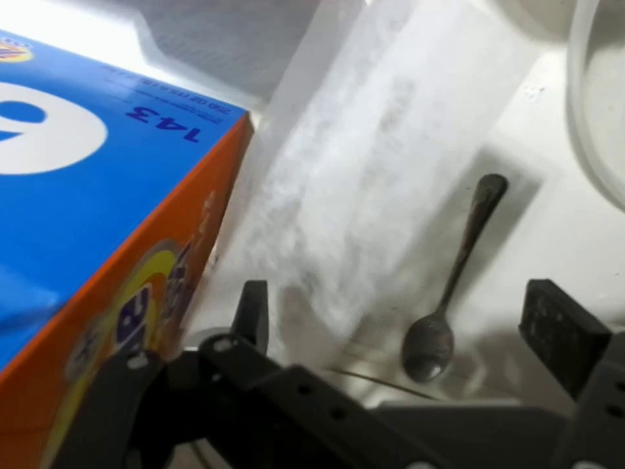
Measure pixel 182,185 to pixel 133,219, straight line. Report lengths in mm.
39 mm.

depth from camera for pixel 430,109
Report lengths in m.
0.294 m.

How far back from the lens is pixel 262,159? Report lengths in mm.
325 mm.

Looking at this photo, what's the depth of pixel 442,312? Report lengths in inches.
14.5 in.

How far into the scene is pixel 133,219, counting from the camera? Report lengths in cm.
17.5 cm.

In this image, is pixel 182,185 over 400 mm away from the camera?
No.

